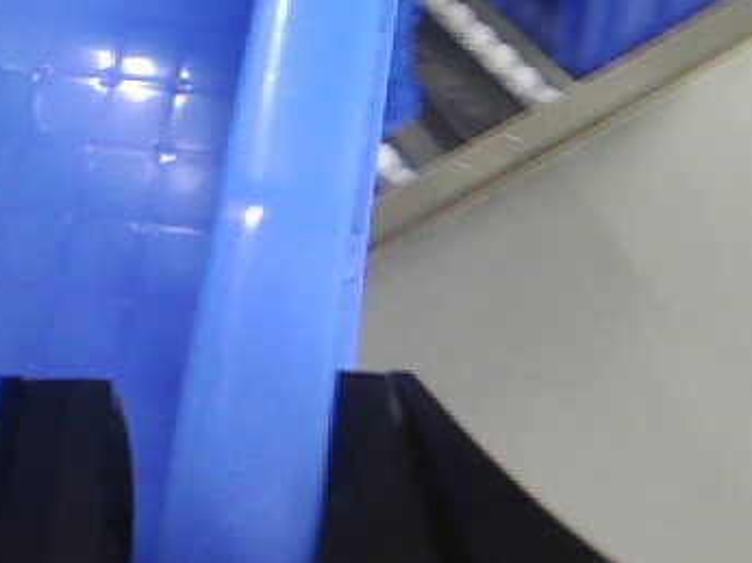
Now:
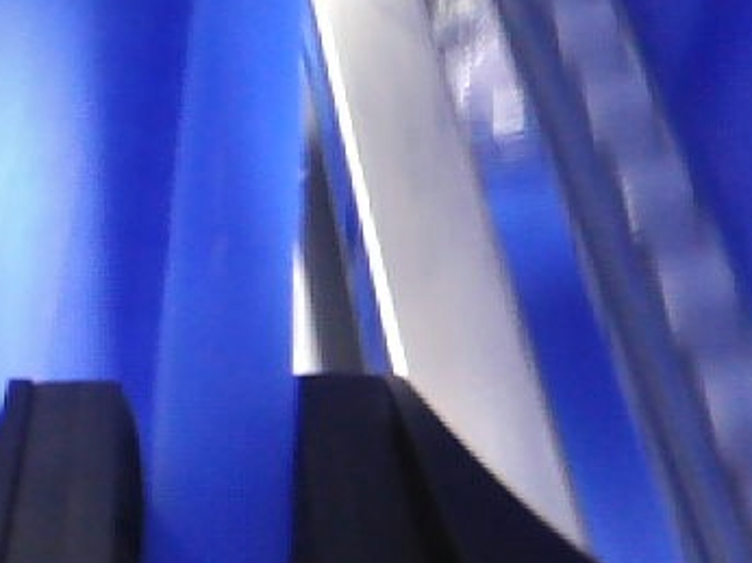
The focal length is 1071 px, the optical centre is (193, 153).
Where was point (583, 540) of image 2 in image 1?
[610, 380]
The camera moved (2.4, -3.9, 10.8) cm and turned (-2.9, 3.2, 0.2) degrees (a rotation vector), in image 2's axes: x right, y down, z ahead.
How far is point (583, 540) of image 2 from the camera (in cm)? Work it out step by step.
Match in image 1: (610, 380)
Lens distortion: small
Corrected for the turn = (610, 380) rotated by (2.9, -3.2, -0.2) degrees = (540, 319)
Shift in y = 319 - 540 = -221 px
Pixels from centre = 319 - 153 = 166 px
Depth = (focal length * move down - pixels from centre * move ahead) / shift = (1071 * (-3.9) - 166 * 10.8) / (-221) = (-4176.9 - 1792.8) / (-221) = -5969.7 / (-221) = 27.0 cm
